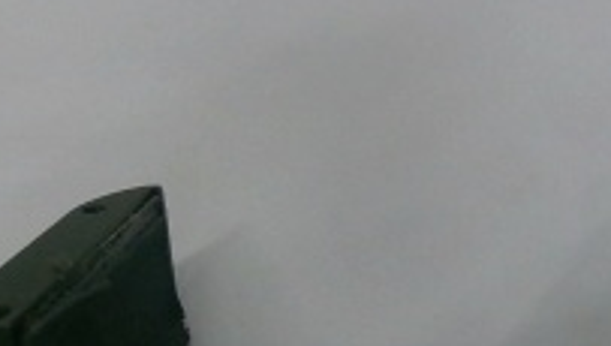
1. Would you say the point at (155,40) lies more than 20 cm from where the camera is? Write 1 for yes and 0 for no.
0
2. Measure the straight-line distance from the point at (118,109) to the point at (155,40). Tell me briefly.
Approximately 1.7 cm.
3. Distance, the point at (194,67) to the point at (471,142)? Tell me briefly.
Roughly 5.4 cm.
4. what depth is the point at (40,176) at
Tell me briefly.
Its depth is about 12.1 cm.
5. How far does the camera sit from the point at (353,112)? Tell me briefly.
12.1 cm or so.
